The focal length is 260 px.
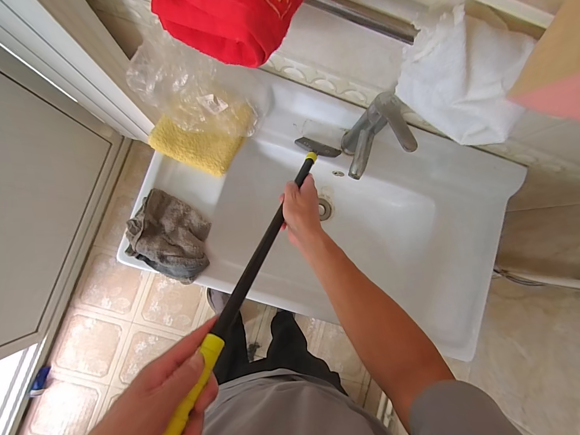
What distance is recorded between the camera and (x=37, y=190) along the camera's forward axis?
1.014 m

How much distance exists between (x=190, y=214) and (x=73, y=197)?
3.105 feet

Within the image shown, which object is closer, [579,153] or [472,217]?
[579,153]

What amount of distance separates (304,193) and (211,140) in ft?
0.818

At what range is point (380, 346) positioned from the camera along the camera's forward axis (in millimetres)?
343

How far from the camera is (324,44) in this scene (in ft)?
1.432

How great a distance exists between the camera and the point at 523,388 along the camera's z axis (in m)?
0.701

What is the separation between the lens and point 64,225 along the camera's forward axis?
1.161 meters

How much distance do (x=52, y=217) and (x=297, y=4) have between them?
133.0 cm

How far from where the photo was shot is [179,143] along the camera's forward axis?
1.740 feet

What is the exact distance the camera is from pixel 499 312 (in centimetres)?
80.1

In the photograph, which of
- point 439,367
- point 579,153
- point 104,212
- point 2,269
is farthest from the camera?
point 104,212

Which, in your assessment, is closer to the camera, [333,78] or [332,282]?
[332,282]

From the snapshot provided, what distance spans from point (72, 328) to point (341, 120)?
1502 millimetres

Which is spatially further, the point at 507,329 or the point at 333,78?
the point at 507,329

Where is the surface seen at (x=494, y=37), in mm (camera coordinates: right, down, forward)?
(206, -182, 267)

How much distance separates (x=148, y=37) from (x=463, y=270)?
78.9cm

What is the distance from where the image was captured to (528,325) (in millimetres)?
725

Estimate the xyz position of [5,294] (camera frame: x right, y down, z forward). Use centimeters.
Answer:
(-112.5, 30.3, 104.7)

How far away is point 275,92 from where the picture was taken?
567 mm

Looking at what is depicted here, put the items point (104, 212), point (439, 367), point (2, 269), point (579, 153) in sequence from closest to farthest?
point (439, 367) < point (579, 153) < point (2, 269) < point (104, 212)

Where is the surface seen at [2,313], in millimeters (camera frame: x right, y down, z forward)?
(-1139, 379, 1048)

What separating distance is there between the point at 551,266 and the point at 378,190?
1.761 ft
